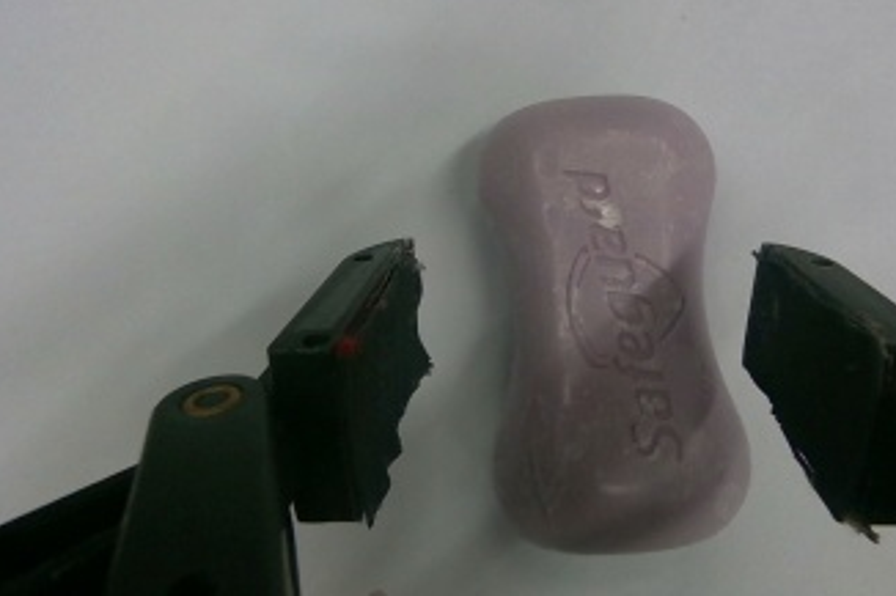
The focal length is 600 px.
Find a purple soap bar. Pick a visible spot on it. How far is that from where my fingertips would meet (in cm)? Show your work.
Where the fingertips would meet: at (581, 306), depth ≈ 11.4 cm
Purple soap bar: at (622, 454), depth ≈ 10.9 cm
Forward = object depth - fingertip depth = 10.9 - 11.4 = -0.5 cm
Right of the fingertips ≈ 0.7 cm
Down from the fingertips ≈ 2.7 cm
Distance = √(forward² + right² + down²) = √((-0.5)² + 0.7² + 2.7²) = 2.8 cm
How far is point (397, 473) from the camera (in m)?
0.138
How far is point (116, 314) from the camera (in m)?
0.144
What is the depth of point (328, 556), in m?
0.135
